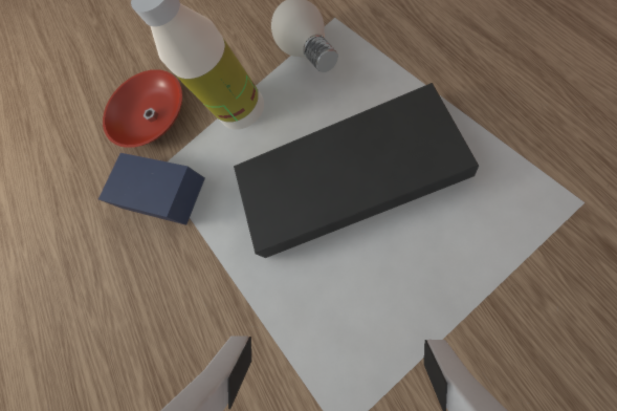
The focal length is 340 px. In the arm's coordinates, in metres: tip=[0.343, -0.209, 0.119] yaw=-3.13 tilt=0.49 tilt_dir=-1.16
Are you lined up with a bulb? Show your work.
Bulb: pixel (303, 33)
Going straight down, the gripper lands at: (376, 334)
Offset right in the image ≈ -0.060 m
Offset up in the image ≈ 0.273 m
Image right, in the arm's axes = (cos(yaw), sin(yaw)) = (cos(-3.13), sin(-3.13)) = (-1.000, -0.012)
Image up, in the arm's axes = (-sin(yaw), cos(yaw)) = (0.012, -1.000)
Move = offset right × image right + offset up × image up = -0.060 × (-1.000, -0.012) + 0.273 × (0.012, -1.000) = (0.063, -0.272) m
Target = tip + move = (0.343, -0.209) + (0.063, -0.272) = (0.406, -0.481) m
Distance to move = √(0.063² + (-0.272)²) = 0.279 m
Lined up (within 0.02 m)? 0.279 ≥ 0.02, so no
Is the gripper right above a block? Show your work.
Block: pixel (153, 188)
Going straight down, the gripper lands at: (376, 334)
Offset right in the image ≈ -0.207 m
Offset up in the image ≈ 0.127 m
Image right, in the arm's axes = (cos(yaw), sin(yaw)) = (cos(-3.13), sin(-3.13)) = (-1.000, -0.012)
Image up, in the arm's axes = (-sin(yaw), cos(yaw)) = (0.012, -1.000)
Move = offset right × image right + offset up × image up = -0.207 × (-1.000, -0.012) + 0.127 × (0.012, -1.000) = (0.209, -0.125) m
Target = tip + move = (0.343, -0.209) + (0.209, -0.125) = (0.552, -0.334) m
Distance to move = √(0.209² + (-0.125)²) = 0.244 m
Lined up (within 0.02 m)? 0.244 ≥ 0.02, so no
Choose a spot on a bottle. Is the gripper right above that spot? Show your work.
Bottle: pixel (198, 56)
Going straight down, the gripper lands at: (376, 334)
Offset right in the image ≈ -0.126 m
Offset up in the image ≈ 0.207 m
Image right, in the arm's axes = (cos(yaw), sin(yaw)) = (cos(-3.13), sin(-3.13)) = (-1.000, -0.012)
Image up, in the arm's axes = (-sin(yaw), cos(yaw)) = (0.012, -1.000)
Move = offset right × image right + offset up × image up = -0.126 × (-1.000, -0.012) + 0.207 × (0.012, -1.000) = (0.128, -0.205) m
Target = tip + move = (0.343, -0.209) + (0.128, -0.205) = (0.471, -0.414) m
Distance to move = √(0.128² + (-0.205)²) = 0.242 m
Lined up (within 0.02 m)? 0.242 ≥ 0.02, so no
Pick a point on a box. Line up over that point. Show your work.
Box: pixel (352, 171)
Going straight down, the gripper lands at: (376, 334)
Offset right in the image ≈ -0.015 m
Offset up in the image ≈ 0.132 m
Image right, in the arm's axes = (cos(yaw), sin(yaw)) = (cos(-3.13), sin(-3.13)) = (-1.000, -0.012)
Image up, in the arm's axes = (-sin(yaw), cos(yaw)) = (0.012, -1.000)
Move = offset right × image right + offset up × image up = -0.015 × (-1.000, -0.012) + 0.132 × (0.012, -1.000) = (0.017, -0.132) m
Target = tip + move = (0.343, -0.209) + (0.017, -0.132) = (0.360, -0.341) m
Distance to move = √(0.017² + (-0.132)²) = 0.133 m
Lined up before the move (within 0.02 m)? 0.133 ≥ 0.02, so no
